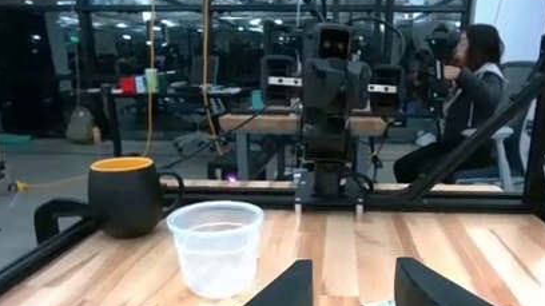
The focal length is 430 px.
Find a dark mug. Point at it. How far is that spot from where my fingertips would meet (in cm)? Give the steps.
Where the fingertips would meet: at (359, 279), depth ≈ 11.0 cm
Dark mug: at (124, 190), depth ≈ 60.7 cm
Forward = object depth - fingertip depth = 60.7 - 11.0 = 49.7 cm
Right of the fingertips ≈ -28.4 cm
Down from the fingertips ≈ -3.7 cm
Straight-line distance = √(forward² + right² + down²) = √(49.7² + (-28.4)² + (-3.7)²) = 57.4 cm
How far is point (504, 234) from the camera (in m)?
0.677
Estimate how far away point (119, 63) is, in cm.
447.3
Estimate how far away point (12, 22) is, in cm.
434.2
